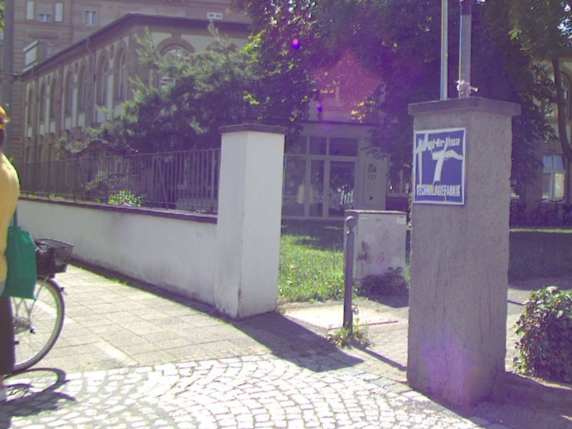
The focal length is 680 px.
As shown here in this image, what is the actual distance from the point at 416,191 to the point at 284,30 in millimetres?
16174

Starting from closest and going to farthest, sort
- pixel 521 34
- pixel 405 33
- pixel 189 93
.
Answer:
pixel 521 34 < pixel 405 33 < pixel 189 93

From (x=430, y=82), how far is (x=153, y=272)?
8482 millimetres

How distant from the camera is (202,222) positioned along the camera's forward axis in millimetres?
7897

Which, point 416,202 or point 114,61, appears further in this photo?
point 114,61

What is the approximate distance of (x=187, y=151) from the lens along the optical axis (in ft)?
28.5

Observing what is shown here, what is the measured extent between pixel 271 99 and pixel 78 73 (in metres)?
17.1

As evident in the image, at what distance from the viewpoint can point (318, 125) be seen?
85.9 ft

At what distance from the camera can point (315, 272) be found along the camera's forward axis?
923 cm

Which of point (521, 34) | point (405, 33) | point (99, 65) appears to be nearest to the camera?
point (521, 34)

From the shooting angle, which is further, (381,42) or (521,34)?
(381,42)

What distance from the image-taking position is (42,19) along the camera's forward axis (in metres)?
53.5

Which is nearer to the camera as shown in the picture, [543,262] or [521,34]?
[521,34]

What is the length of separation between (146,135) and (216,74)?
9.07 ft

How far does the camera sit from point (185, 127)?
20961 millimetres

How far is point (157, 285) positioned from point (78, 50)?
27.5 metres

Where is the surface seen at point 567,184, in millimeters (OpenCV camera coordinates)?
(12610, -1286, 29365)

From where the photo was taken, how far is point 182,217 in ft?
27.1

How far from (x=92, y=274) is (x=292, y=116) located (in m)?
14.0

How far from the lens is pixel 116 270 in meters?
10.3

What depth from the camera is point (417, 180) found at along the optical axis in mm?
4748

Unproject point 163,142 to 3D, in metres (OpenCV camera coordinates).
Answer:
(-3.67, -2.11, 20.80)

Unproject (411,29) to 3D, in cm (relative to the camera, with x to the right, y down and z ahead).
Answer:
(253, -358, 1331)
